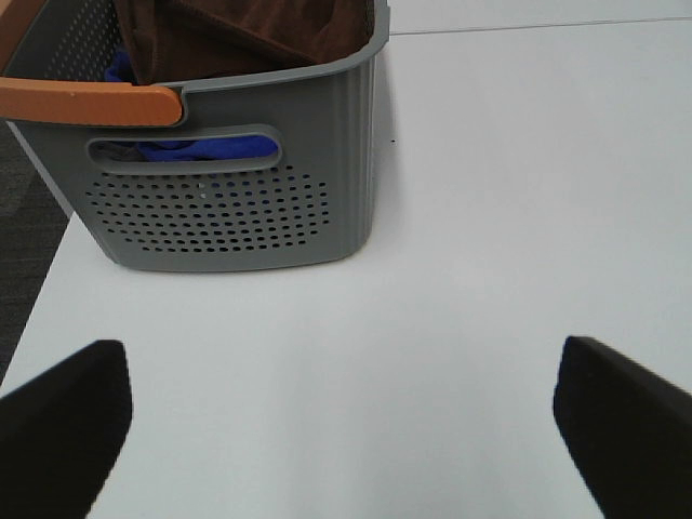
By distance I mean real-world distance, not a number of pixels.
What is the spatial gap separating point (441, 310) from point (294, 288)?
0.123 m

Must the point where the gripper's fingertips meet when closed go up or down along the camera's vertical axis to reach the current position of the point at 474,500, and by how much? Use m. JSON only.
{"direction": "down", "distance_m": 0.133}

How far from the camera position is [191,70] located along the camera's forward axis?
0.489m

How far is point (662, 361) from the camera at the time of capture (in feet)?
1.271

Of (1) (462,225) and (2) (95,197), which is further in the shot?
(1) (462,225)

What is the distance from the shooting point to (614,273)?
441 millimetres

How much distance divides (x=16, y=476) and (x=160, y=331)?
1.196 ft

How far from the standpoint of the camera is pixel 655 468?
89 mm

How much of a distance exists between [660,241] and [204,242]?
38.1cm

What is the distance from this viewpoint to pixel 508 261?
1.491ft

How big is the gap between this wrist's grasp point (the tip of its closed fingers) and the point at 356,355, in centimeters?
29.1

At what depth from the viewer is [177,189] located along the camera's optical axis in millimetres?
374

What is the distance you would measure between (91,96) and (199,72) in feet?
0.647

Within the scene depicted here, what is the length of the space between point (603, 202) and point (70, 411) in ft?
1.618

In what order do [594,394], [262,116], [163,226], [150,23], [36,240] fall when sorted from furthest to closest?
[36,240], [150,23], [163,226], [262,116], [594,394]

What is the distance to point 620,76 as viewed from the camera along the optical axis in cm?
61.6

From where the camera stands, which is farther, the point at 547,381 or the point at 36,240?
the point at 36,240

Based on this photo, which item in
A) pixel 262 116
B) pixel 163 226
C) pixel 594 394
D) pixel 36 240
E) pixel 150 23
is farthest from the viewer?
pixel 36 240

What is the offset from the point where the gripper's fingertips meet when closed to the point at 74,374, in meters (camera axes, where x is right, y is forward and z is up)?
(-0.049, -0.023, 0.007)

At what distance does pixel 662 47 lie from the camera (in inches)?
25.63

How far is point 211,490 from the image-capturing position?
34.8cm

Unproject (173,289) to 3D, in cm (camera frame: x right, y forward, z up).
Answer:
(-14.5, 45.5, -4.5)

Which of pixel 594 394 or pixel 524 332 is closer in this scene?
pixel 594 394

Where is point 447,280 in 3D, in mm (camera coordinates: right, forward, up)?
(86, 445, -37)

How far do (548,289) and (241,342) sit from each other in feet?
0.819

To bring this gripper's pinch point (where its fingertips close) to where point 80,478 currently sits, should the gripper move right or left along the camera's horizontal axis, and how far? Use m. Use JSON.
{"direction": "left", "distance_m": 0.048}

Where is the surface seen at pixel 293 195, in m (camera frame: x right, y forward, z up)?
(-0.036, 0.385, 0.030)
